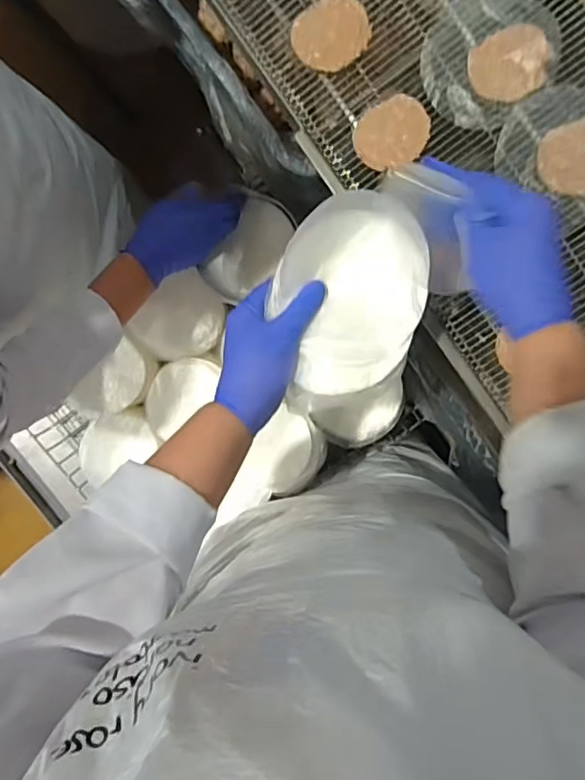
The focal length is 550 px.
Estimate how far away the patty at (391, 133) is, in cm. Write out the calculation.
Opposite edges: (356, 154), (428, 115)
Actual size ≈ 7.9 cm
Apparent size = √((428 - 356)² + (154 - 115)²) = 82 px
Distance = focal length · actual size / apparent size = 550 · 7.9 / 82 = 53.0 cm
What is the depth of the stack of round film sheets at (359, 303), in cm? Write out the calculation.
Opposite edges: (350, 190), (350, 394)
Actual size ≈ 16.7 cm
Apparent size = 394 - 190 = 204 px
Distance = focal length · actual size / apparent size = 550 · 16.7 / 204 = 45.0 cm
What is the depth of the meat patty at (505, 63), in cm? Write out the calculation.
Opposite edges: (467, 62), (552, 62)
Actual size ≈ 7.9 cm
Apparent size = 552 - 467 = 85 px
Distance = focal length · actual size / apparent size = 550 · 7.9 / 85 = 51.1 cm
